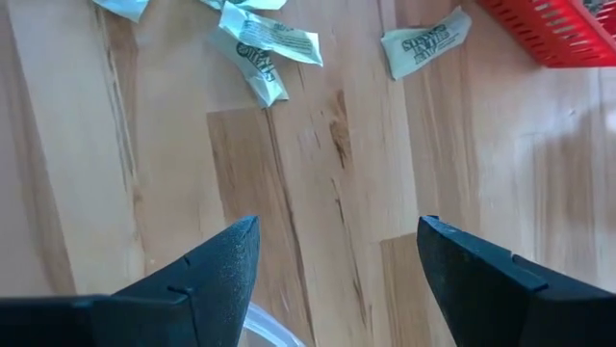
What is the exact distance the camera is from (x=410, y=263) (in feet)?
0.744

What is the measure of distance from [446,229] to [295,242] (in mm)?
127

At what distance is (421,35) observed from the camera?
21.2 cm

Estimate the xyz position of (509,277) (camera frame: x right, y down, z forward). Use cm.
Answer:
(4.1, 2.1, 6.4)

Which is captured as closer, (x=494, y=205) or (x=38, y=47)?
(x=38, y=47)

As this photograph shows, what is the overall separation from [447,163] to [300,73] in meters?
0.122

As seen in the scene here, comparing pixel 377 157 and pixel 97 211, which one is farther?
pixel 377 157

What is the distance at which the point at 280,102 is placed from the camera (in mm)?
197

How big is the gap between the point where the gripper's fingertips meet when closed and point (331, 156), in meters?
0.102

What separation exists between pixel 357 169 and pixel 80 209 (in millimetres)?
167

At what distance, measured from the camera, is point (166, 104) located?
0.181 meters

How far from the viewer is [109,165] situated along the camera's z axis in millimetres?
176

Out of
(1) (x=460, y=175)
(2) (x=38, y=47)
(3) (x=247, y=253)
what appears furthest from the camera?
(1) (x=460, y=175)

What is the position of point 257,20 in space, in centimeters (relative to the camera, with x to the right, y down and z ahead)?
(-3.2, -8.7, 17.6)

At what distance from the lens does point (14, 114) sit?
164 mm

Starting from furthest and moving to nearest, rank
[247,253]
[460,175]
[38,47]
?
[460,175]
[38,47]
[247,253]

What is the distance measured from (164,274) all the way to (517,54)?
0.900 feet

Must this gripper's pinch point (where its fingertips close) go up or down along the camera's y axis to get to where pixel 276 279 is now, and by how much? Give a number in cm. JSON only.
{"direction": "down", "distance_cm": 5.0}

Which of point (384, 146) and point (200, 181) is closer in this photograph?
point (200, 181)

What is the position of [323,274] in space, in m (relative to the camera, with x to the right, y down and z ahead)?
(0.007, 0.067, 0.212)

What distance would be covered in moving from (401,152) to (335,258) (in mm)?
86

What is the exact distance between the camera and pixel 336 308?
0.709 feet

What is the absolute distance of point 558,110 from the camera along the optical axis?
24.7cm

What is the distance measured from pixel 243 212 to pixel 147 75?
0.318ft

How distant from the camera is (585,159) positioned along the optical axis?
25.6 centimetres

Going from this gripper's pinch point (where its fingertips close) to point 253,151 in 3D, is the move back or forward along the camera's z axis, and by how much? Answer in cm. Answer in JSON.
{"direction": "forward", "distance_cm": 8.6}

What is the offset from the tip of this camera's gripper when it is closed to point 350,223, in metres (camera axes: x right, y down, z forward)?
(0.015, 0.015, 0.105)
